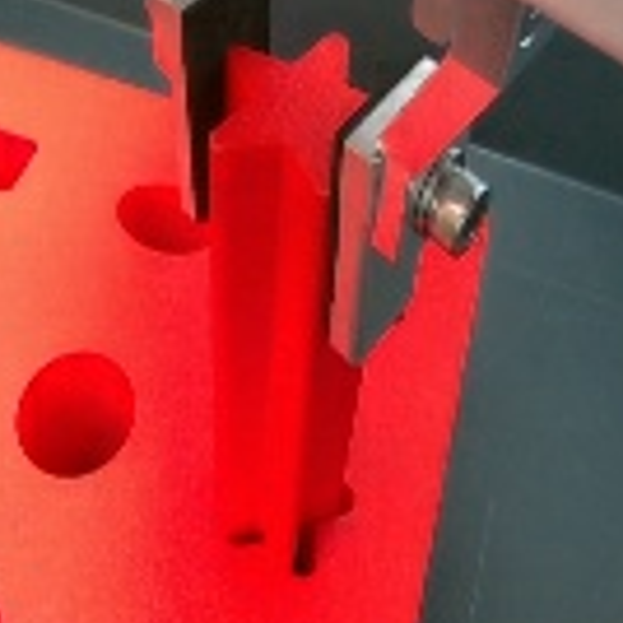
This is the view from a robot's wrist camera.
What is the Euclidean distance between the peg at x=276, y=313 and the surface at x=453, y=337 in cm?
Approx. 11.0 cm

I need to know: is the surface at x=453, y=337 nearer the camera than the peg at x=276, y=313 is? True or false?
False

Tell me how far into the scene the surface at x=616, y=267 sits, measured from the camera. Answer in cm.
Approx. 33.6 cm

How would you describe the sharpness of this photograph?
The photograph is somewhat soft and appears to be of low resolution, with fine details blurred.

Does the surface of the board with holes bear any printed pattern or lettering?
No, the visible surface of the board is plain, with no printed pattern or lettering.

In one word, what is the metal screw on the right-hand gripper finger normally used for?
Fastening

